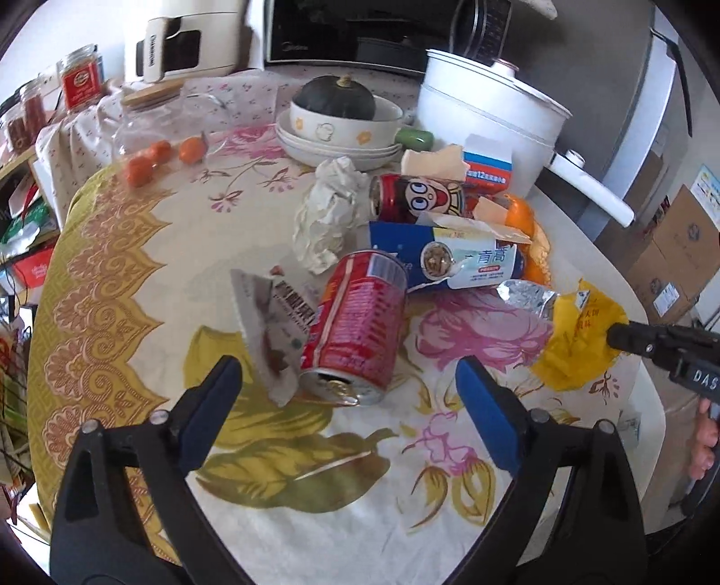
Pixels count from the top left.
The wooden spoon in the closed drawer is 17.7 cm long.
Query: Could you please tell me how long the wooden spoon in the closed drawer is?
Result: The wooden spoon in the closed drawer is 17.7 cm long.
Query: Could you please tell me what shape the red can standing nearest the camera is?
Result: A cylinder
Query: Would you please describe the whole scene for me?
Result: A table with a patterned cover is scattered with drink cans, crumpled paper and empty packaging, with bowls and a large white pot towards the back. A microwave and other kitchen items stand behind it. Dark gripper jaws reach in from the bottom, and another tool at the right holds a yellow wrapper.
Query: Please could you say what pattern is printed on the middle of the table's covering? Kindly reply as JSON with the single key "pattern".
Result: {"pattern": "flowers and leaves"}
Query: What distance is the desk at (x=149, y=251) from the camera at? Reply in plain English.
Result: That's 21.0 cm.
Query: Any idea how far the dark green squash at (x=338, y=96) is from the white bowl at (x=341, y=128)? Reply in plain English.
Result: Just about 4.3 cm.
